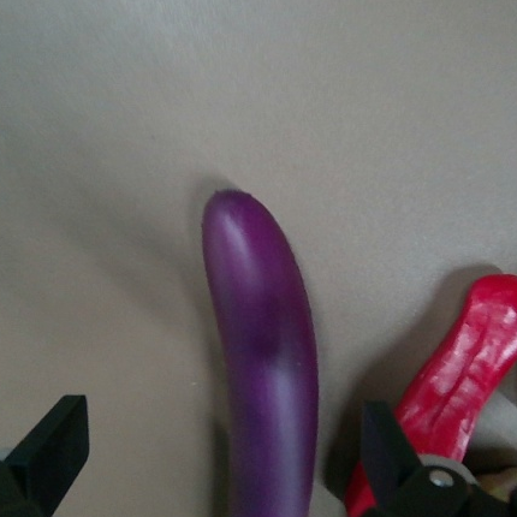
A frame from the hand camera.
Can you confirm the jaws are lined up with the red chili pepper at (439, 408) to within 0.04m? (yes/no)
no
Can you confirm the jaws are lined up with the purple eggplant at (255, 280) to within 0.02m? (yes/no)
no
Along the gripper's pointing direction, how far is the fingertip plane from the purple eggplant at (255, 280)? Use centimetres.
2.1cm
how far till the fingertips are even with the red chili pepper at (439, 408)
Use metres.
0.034m
